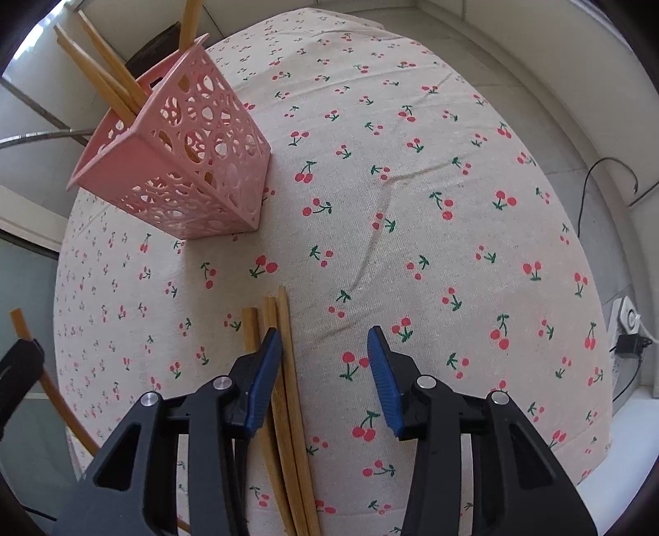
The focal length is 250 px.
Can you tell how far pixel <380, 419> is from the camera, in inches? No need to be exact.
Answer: 4 in or so.
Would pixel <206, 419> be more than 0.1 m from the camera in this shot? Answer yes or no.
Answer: No
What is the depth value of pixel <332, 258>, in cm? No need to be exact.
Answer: It's 14 cm away.
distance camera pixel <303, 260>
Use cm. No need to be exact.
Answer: Roughly 14 cm from the viewpoint.
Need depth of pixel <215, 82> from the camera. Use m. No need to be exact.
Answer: About 0.09 m.
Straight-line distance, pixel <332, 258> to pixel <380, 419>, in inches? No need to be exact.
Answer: I'd say 4 in.
